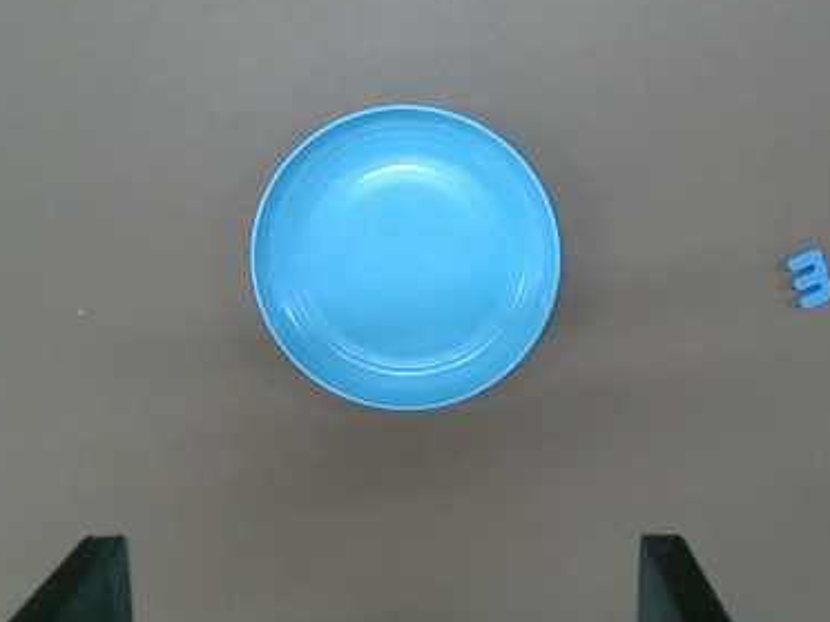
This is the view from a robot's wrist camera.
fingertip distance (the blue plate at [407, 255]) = 408 millimeters.
